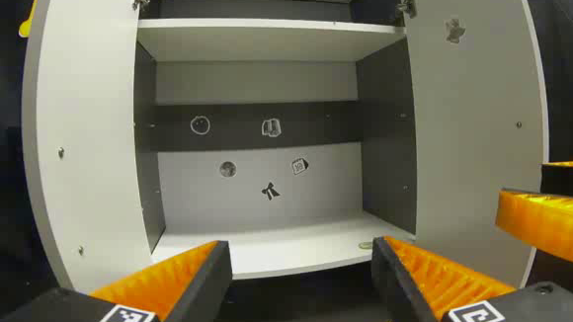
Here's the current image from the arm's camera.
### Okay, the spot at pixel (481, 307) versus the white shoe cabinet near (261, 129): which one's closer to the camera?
spot at pixel (481, 307)

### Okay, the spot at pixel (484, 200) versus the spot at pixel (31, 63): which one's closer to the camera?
spot at pixel (31, 63)

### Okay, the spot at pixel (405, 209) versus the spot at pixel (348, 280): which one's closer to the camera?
spot at pixel (405, 209)

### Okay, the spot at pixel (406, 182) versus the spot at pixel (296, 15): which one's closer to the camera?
spot at pixel (406, 182)

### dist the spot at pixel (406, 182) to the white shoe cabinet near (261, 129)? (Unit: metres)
0.361

